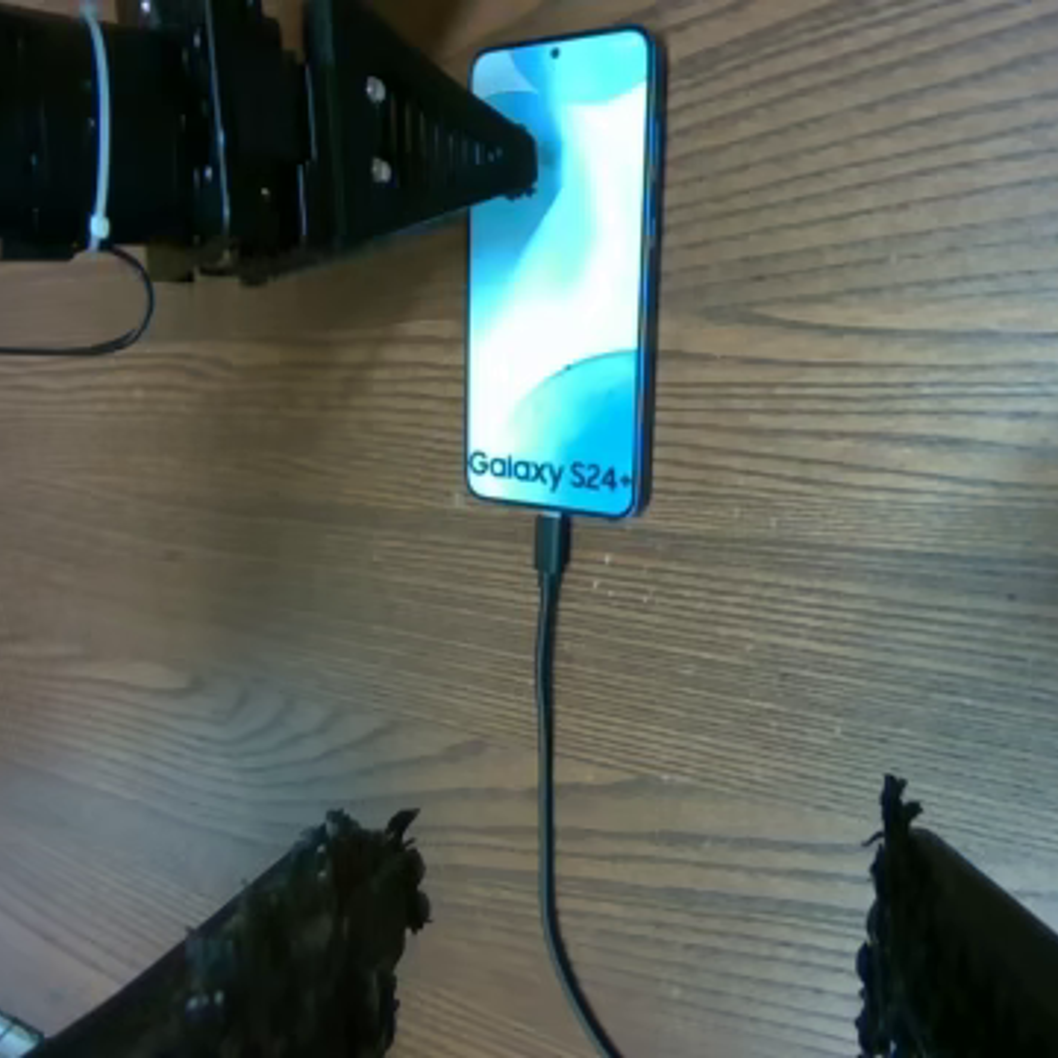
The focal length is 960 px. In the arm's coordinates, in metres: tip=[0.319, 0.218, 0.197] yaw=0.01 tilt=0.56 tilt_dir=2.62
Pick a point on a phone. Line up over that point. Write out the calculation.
Phone: pixel (559, 248)
Going straight down, the gripper lands at: (990, 549)
Offset right in the picture ≈ -0.143 m
Offset up in the picture ≈ 0.091 m
Picture right, in the arm's axes = (cos(yaw), sin(yaw)) = (cos(0.01), sin(0.01)) = (1.000, 0.010)
Picture up, in the arm's axes = (-sin(yaw), cos(yaw)) = (-0.010, 1.000)
Move = offset right * picture right + offset up * picture up = -0.143 * (1.000, 0.010) + 0.091 * (-0.010, 1.000) = (-0.144, 0.090) m
New position = tip + move = (0.319, 0.218) + (-0.144, 0.090) = (0.175, 0.308) m
Distance to move = sqrt((-0.144)^2 + 0.090^2) = 0.170 m
Lined up to begin with (within 0.02 m)? 0.170 >= 0.02, so no
